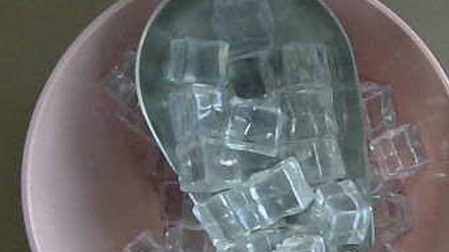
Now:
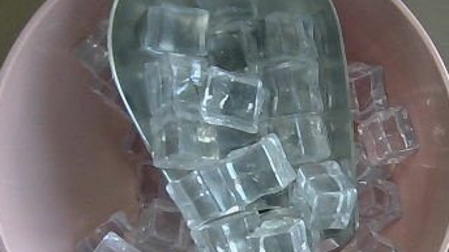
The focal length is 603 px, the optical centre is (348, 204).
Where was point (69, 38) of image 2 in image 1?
[96, 70]
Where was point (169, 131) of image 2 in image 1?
[194, 156]
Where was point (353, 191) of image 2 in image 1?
[368, 209]
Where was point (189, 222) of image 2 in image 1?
[215, 241]
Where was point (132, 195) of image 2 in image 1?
[157, 214]
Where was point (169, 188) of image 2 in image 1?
[195, 211]
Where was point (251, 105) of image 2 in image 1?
[271, 132]
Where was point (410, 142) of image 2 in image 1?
[420, 158]
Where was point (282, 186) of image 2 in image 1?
[302, 206]
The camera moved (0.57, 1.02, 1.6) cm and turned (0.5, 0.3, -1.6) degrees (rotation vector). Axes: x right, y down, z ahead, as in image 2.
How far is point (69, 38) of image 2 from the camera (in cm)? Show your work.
In image 1: (96, 70)
Lens distortion: small
With the camera's turn undone = (96, 70) rotated by (-0.5, -0.3, 1.6) degrees = (97, 68)
Parallax in y = 68 - 38 = 30 px
Pixels from centre = 68 - 204 = -136 px
Depth = (focal length * move down - pixels from centre * move ahead) / parallax = (603 * 1.02 - (-136) * 1.6) / 30 = (615.06 - (-217.6)) / 30 = 832.66 / 30 = 27.8 cm
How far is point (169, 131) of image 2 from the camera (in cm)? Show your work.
In image 1: (194, 156)
Lens distortion: small
With the camera's turn undone = (194, 156) rotated by (-0.5, -0.3, 1.6) degrees = (192, 157)
Parallax in y = 157 - 131 = 26 px
Pixels from centre = 157 - 204 = -47 px
Depth = (focal length * move down - pixels from centre * move ahead) / parallax = (603 * 1.02 - (-47) * 1.6) / 26 = (615.06 - (-75.2)) / 26 = 690.26 / 26 = 26.5 cm
